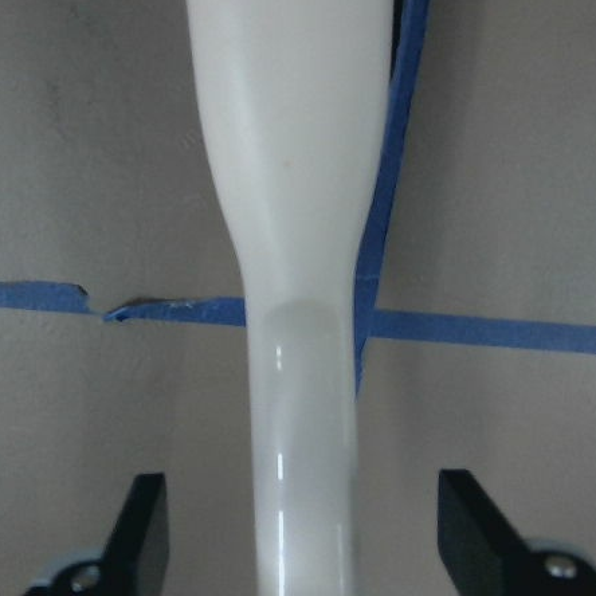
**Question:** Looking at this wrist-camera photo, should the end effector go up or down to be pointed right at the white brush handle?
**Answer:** up

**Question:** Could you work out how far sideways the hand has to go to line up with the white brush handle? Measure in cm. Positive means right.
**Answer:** -0.5

